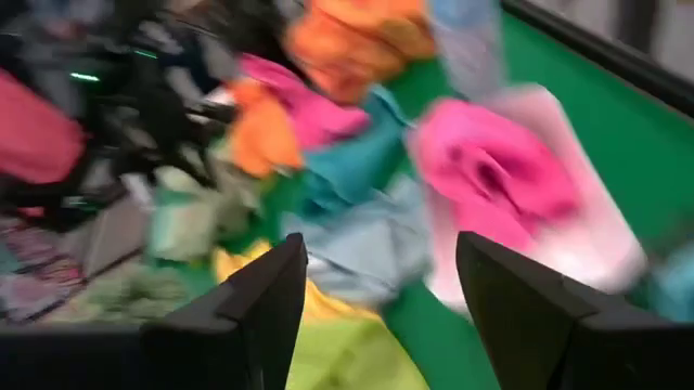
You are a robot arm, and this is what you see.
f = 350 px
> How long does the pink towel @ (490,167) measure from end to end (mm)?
150 millimeters
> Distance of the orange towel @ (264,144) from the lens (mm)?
570 millimeters
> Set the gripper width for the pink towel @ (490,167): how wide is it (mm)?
100 millimeters
